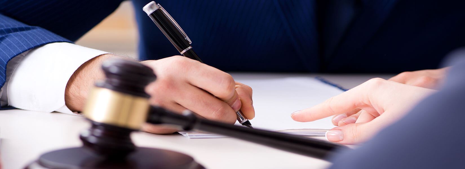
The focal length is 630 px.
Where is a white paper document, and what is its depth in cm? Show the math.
Position in the image: (284, 105)
Endpoints: (179, 133), (342, 91)
Size in pixels = sqrt((342 - 179)^2 + (133 - 91)^2) = 168 px
Real size ≈ 20.0 cm
Depth = focal length * real size / size in pixels = 630 * 20.0 / 168 = 75.0 cm
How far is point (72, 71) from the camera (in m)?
0.66
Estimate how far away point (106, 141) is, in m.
0.40
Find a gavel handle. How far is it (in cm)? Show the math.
Position in the image: (246, 134)
Endpoints: (148, 113), (347, 148)
Size in pixels = sqrt((347 - 148)^2 + (148 - 113)^2) = 202 px
Real size ≈ 13.2 cm
Depth = focal length * real size / size in pixels = 630 * 13.2 / 202 = 41.2 cm
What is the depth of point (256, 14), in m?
0.99
